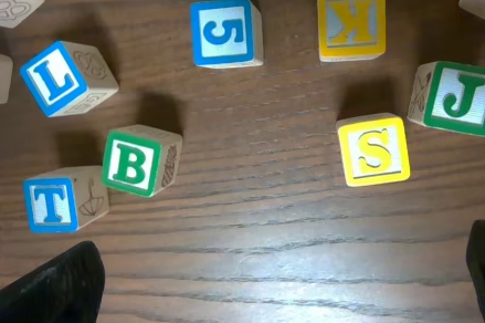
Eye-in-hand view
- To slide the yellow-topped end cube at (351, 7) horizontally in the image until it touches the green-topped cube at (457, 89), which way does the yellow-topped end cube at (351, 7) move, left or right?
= right
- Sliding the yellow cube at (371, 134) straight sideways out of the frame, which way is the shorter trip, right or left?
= right
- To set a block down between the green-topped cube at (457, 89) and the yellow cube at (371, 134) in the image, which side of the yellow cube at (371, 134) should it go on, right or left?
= right
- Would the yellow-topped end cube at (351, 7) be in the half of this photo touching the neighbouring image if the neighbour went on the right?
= yes
